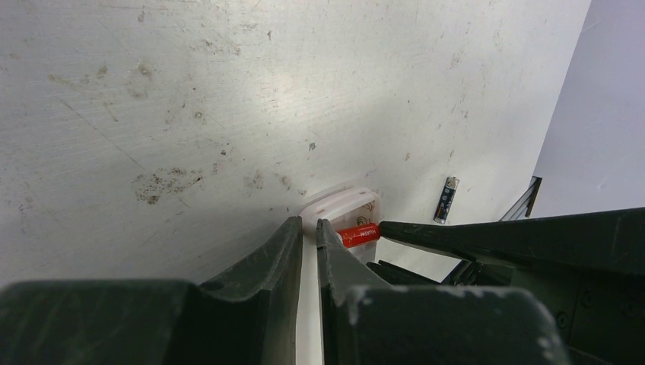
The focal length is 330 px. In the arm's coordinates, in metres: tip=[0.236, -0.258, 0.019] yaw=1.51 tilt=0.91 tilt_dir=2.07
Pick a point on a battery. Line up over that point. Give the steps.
Battery: at (449, 192)
Spot straight below the gripper: (292, 215)
Gap right in the image ~ 0.177 m
Gap up in the image ~ -0.051 m (as if seen from straight overhead; perspective puts the point's pixel above the landing spot)
Image right, in the arm's axes = (cos(yaw), sin(yaw)) = (cos(1.51), sin(1.51)) = (0.061, 0.998)
Image up, in the arm's axes = (-sin(yaw), cos(yaw)) = (-0.998, 0.061)
Move = gap right * image right + gap up * image up = 0.177 * (0.061, 0.998) + (-0.051) * (-0.998, 0.061) = (0.062, 0.174) m
New position = tip + move = (0.236, -0.258) + (0.062, 0.174) = (0.298, -0.084) m
Length of the move = sqrt(0.062**2 + 0.174**2) = 0.185 m
Lined up to begin with (within 0.02 m)? 0.185 >= 0.02, so no
